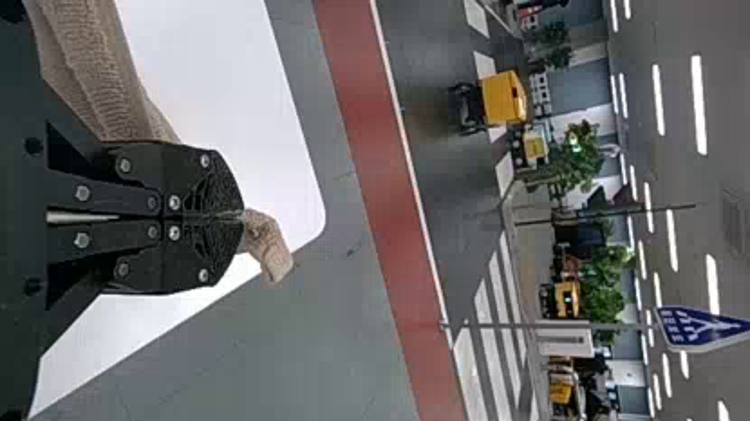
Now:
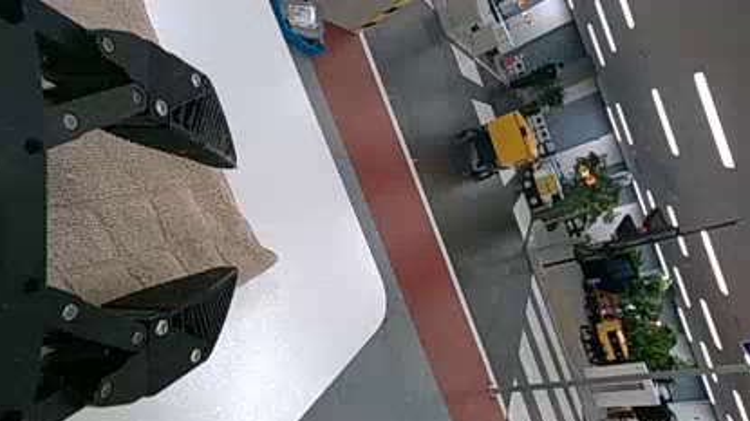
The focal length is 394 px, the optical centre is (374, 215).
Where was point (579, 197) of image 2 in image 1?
[563, 164]
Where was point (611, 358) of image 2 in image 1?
[562, 315]
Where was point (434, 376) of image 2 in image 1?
[390, 305]
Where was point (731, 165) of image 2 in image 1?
[704, 152]
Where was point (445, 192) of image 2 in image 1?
[429, 142]
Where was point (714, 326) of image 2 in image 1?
[661, 297]
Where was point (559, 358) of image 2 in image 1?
[513, 308]
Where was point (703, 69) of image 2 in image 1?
[700, 54]
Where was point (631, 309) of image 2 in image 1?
[591, 275]
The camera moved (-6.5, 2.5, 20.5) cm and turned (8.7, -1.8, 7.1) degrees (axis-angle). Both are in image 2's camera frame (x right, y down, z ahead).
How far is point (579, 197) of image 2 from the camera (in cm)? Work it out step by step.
Match in image 1: (563, 164)
Lens distortion: small
With the camera's turn undone = (563, 164) rotated by (-8.7, 1.8, -7.1) degrees = (572, 200)
Disparity in x = 572 - 579 = -7 px, too small to triangulate
Depth ≈ 791.2 cm
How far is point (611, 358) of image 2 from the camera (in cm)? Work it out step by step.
Match in image 1: (562, 315)
Lens distortion: small
With the camera's turn undone = (562, 315) rotated by (-8.7, 1.8, -7.1) degrees = (603, 357)
Disparity in x = 603 - 611 = -8 px, too small to triangulate
Depth ≈ 738.8 cm
